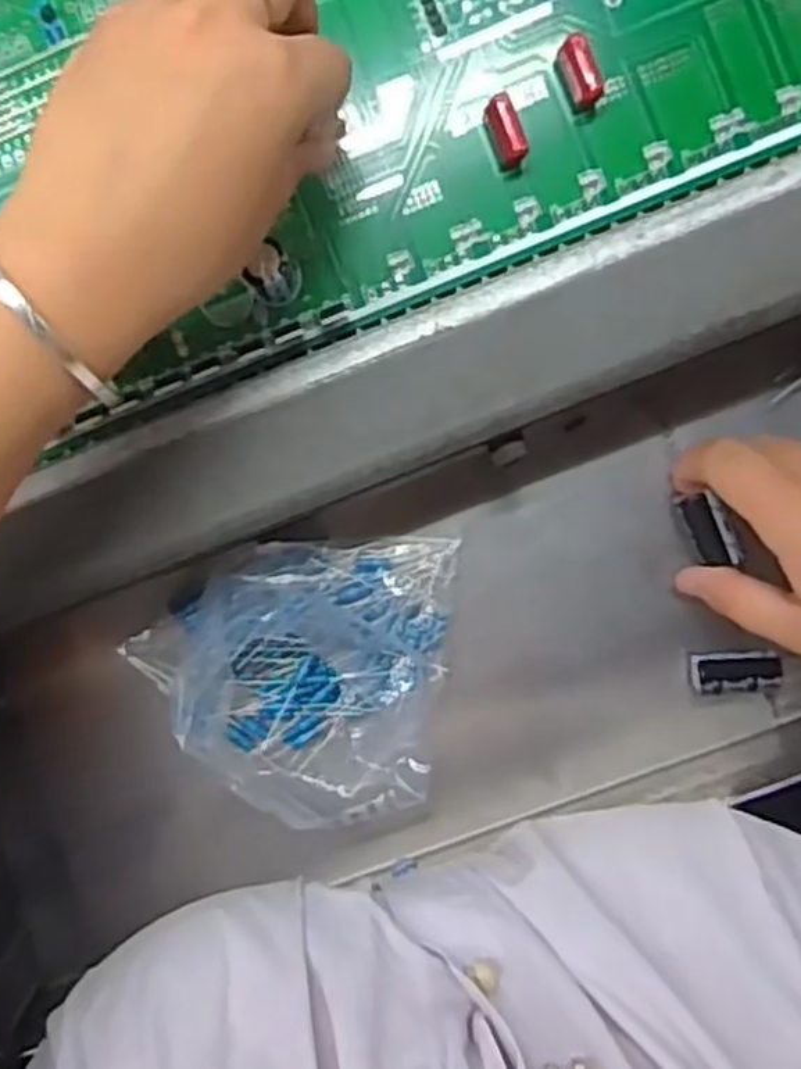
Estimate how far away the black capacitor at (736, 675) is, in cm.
38.1
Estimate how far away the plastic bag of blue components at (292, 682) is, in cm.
39.4
